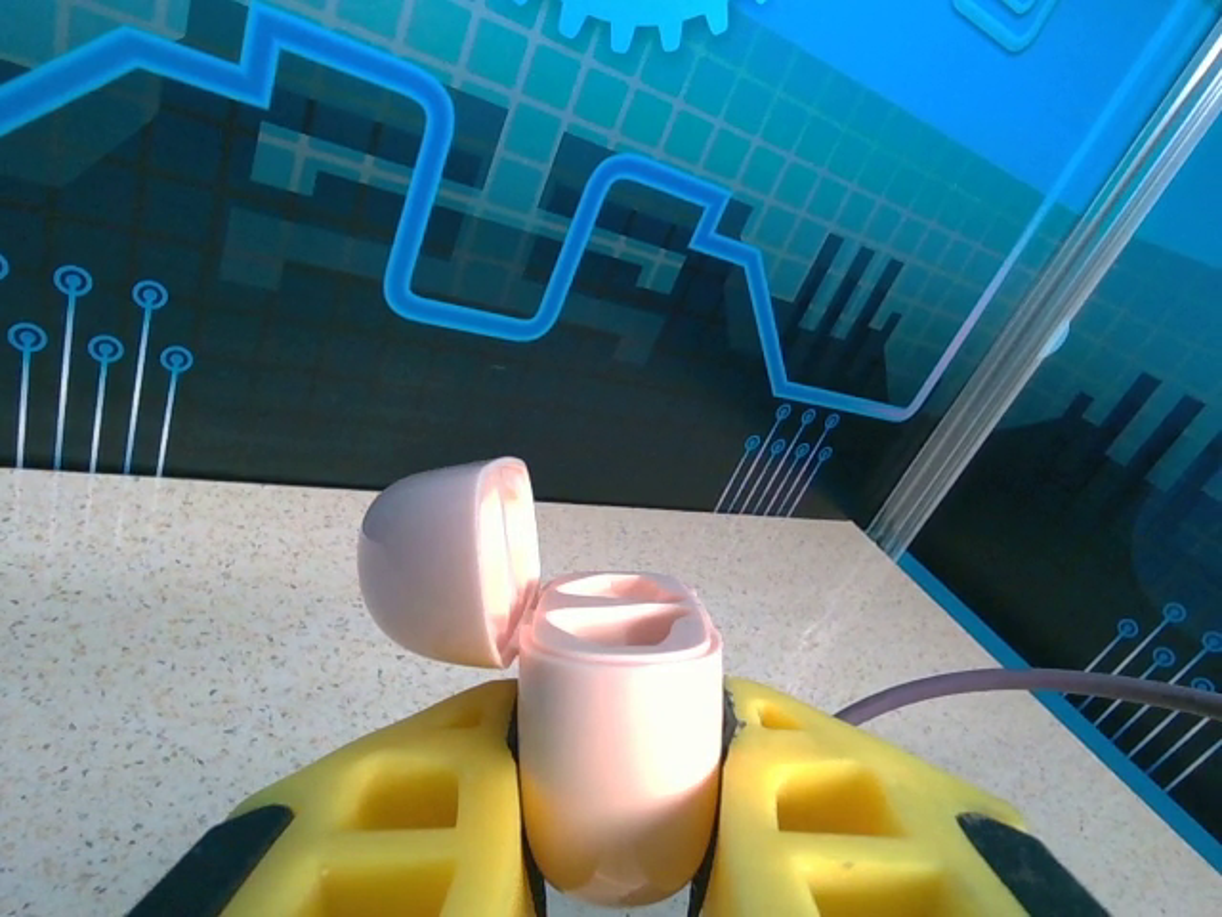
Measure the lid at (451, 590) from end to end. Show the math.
True size ≈ 2.2 cm
Edges: (437, 470), (461, 663)
Apparent size = sqrt((461 - 437)^2 + (663 - 470)^2) = 194 px
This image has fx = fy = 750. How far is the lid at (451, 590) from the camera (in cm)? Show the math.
Distance from the camera = focal length * true size / apparent size = 750 * 2.2 / 194 = 8.5 cm
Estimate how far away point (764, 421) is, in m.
0.731
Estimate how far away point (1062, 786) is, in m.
0.605
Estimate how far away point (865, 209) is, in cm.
63.5
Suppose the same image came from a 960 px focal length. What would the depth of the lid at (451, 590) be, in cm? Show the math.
Distance from the camera = focal length * true size / apparent size = 960 * 2.2 / 194 = 10.9 cm
